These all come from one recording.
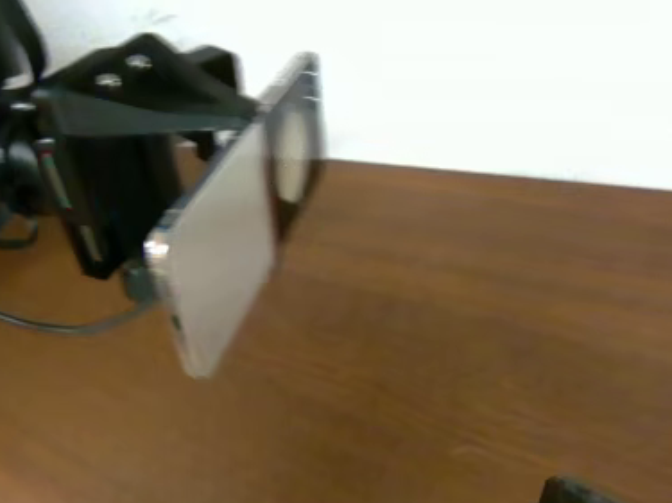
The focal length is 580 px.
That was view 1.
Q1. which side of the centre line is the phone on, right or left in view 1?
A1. left

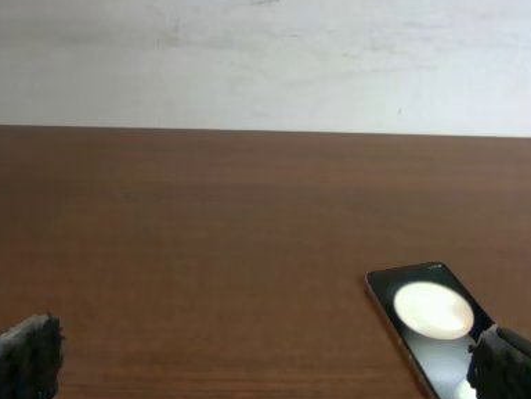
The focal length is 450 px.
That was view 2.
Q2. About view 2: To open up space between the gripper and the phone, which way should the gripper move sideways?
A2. left

